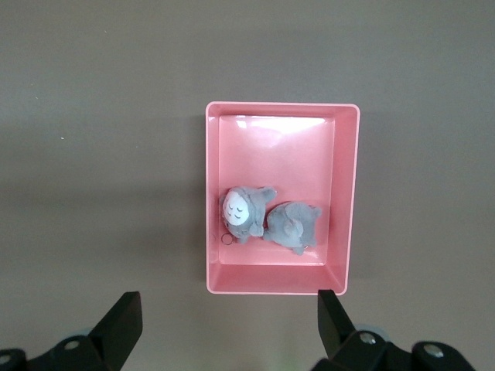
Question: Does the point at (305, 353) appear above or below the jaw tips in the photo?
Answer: In the photo, the point at (305, 353) is below the jaw tips.

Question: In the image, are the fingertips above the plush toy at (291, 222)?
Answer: No.

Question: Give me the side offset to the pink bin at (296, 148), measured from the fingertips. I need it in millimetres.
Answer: Just about 105 mm right.

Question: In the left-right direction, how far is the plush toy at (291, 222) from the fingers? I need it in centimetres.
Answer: Should be 8.6 cm right.

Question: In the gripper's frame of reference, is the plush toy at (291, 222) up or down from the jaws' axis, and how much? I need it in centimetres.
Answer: Shift 4.1 cm down.

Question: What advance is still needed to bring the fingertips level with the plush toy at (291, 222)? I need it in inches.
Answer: 13.6 in or so.

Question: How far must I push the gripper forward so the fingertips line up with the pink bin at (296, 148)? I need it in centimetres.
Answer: About 42.0 cm along the axis.

